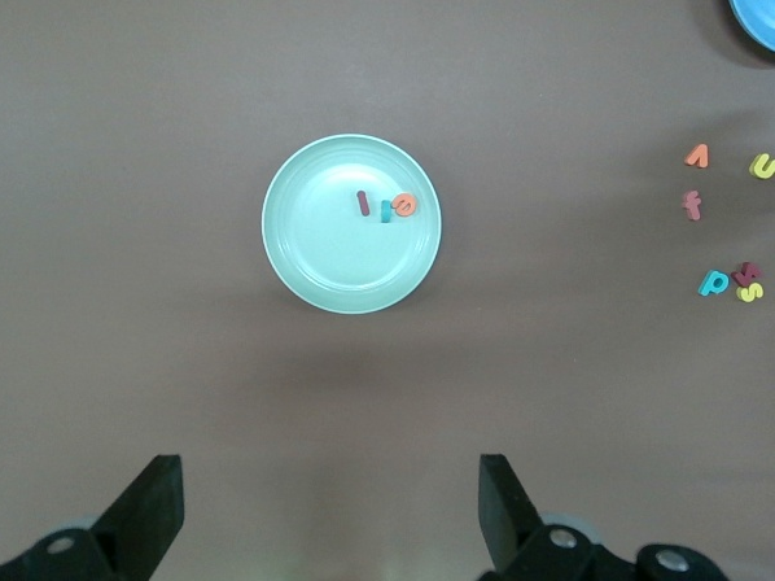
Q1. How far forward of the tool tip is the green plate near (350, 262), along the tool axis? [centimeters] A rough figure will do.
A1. 42 cm

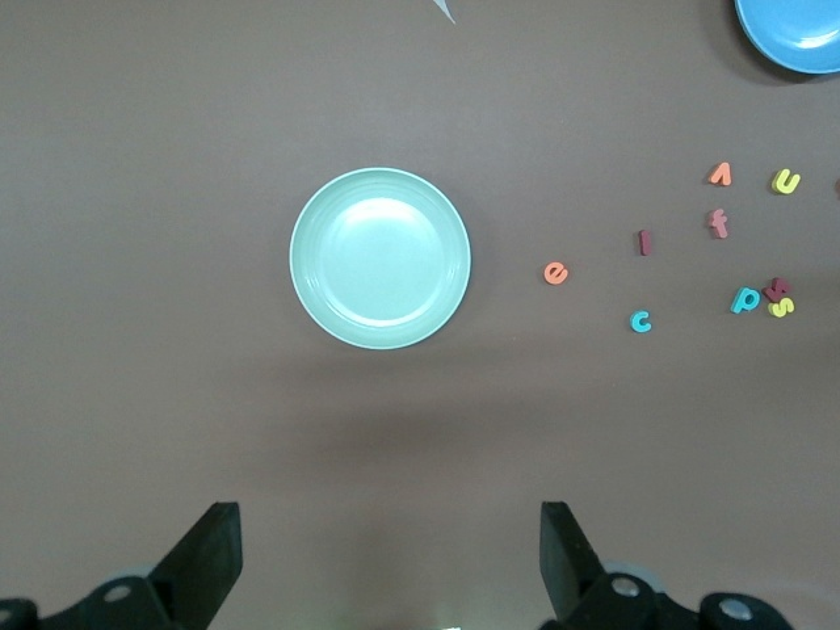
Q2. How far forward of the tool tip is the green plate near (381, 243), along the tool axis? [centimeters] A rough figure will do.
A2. 42 cm

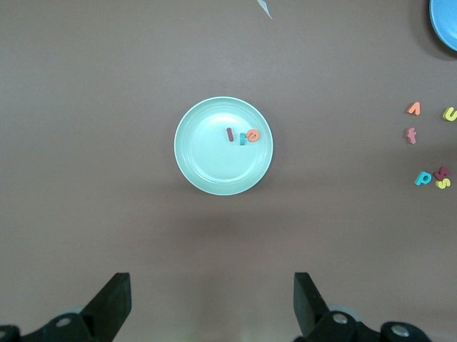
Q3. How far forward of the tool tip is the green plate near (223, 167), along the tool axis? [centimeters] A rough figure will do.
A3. 42 cm

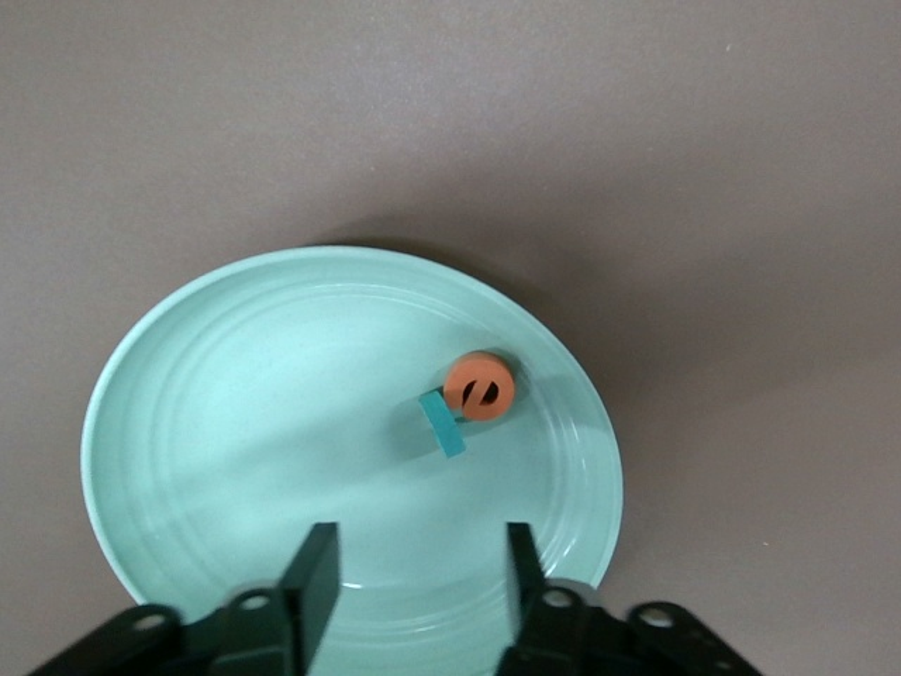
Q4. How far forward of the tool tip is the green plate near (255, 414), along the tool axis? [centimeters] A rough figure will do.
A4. 5 cm

